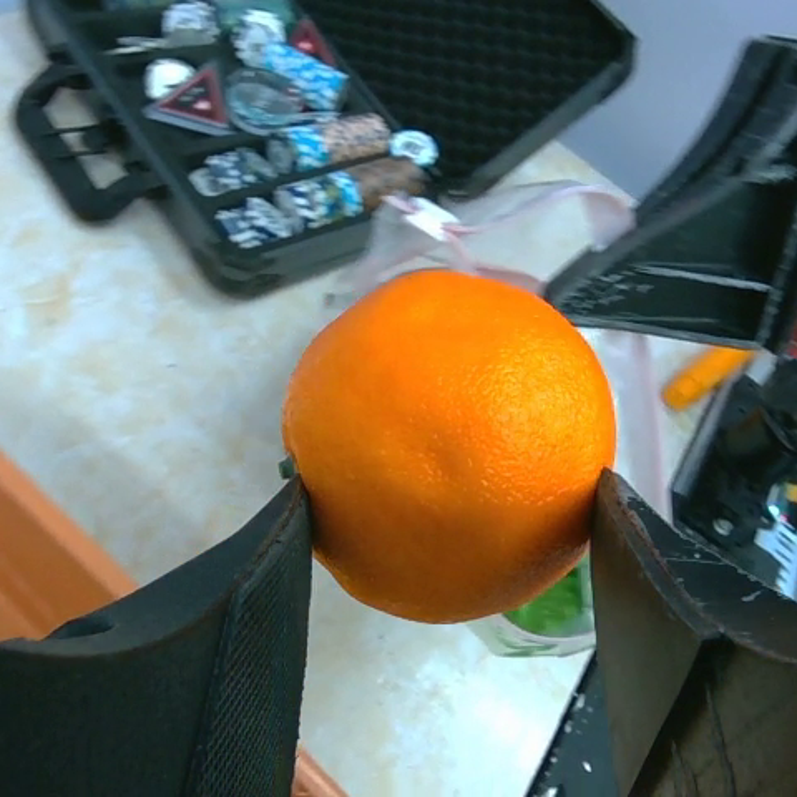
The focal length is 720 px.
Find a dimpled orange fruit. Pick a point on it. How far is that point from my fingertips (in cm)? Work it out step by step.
Where the fingertips would meet: at (460, 492), depth ≈ 14.9 cm
Dimpled orange fruit: at (450, 407), depth ≈ 12.7 cm
Forward = object depth − fingertip depth = 12.7 − 14.9 = -2.2 cm
Right of the fingertips ≈ -0.2 cm
Down from the fingertips ≈ -1.8 cm
Straight-line distance = √(forward² + right² + down²) = √((-2.2)² + (-0.2)² + (-1.8)²) = 2.8 cm
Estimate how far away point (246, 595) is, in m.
0.089
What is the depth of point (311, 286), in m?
0.585
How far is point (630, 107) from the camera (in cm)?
81.2
